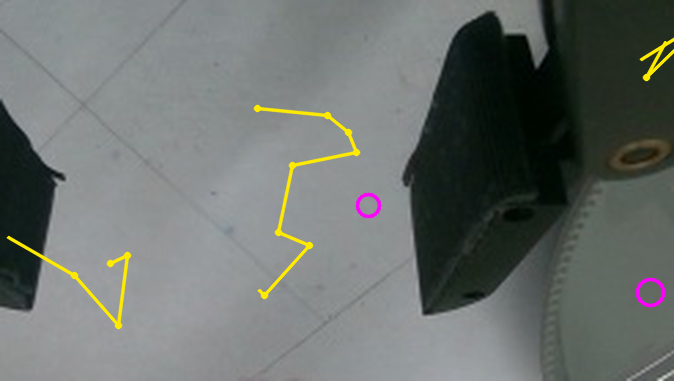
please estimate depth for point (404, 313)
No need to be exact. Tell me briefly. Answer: It's 0.18m away.
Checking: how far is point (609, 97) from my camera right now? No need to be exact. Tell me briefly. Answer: About 0.07m from the camera.
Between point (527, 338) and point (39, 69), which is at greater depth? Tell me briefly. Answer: Point (527, 338) is deeper.
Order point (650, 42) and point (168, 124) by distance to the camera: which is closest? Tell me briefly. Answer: It's point (650, 42).
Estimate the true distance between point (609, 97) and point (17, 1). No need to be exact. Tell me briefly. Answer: Roughly 0.12m in a straight line.
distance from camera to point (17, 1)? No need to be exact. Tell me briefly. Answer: Maybe 0.13m.
